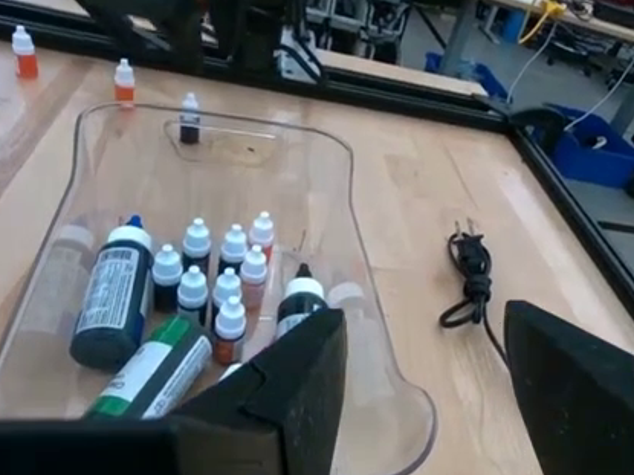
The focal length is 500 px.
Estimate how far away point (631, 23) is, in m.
2.47
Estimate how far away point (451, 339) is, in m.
0.37
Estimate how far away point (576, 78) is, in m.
3.88
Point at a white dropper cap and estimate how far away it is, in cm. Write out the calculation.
Pixel: (168, 269)
Edges: (166, 245), (166, 284)
Size in pixels = 284 - 245 = 39 px
True size: about 2.5 cm
Depth = focal length * true size / size in pixels = 500 * 2.5 / 39 = 32.1 cm
